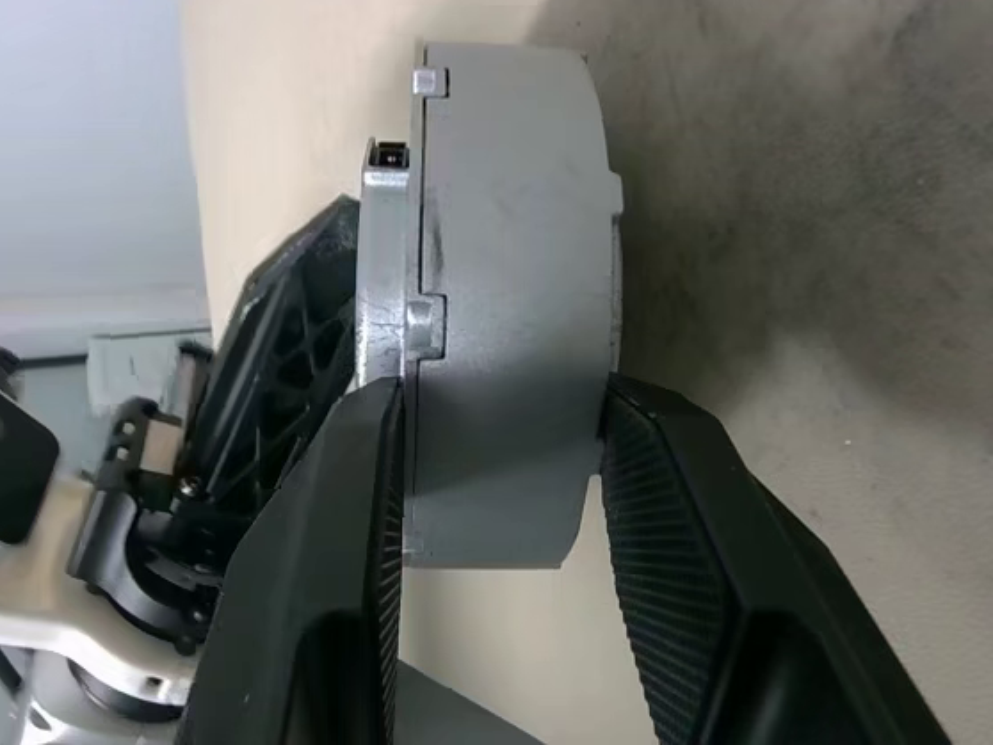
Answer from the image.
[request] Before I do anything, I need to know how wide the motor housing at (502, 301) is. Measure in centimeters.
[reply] 3.4
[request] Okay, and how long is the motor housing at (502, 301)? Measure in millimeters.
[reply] 75
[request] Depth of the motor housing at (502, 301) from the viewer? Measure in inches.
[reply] 3.4
